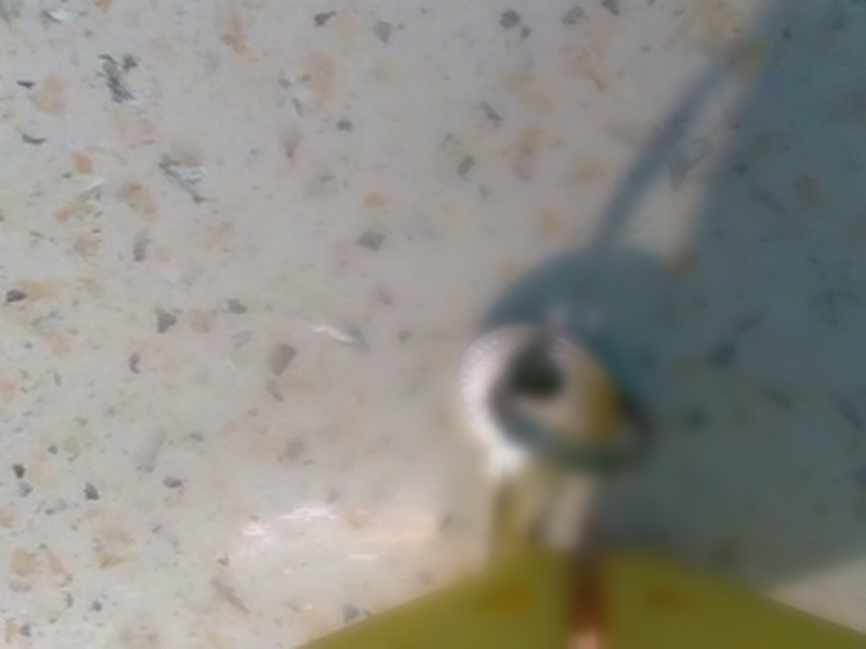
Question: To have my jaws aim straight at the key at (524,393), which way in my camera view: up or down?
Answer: up

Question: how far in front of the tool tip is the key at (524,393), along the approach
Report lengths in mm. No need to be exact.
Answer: 6

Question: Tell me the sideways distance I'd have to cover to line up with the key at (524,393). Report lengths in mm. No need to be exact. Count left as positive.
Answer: 6

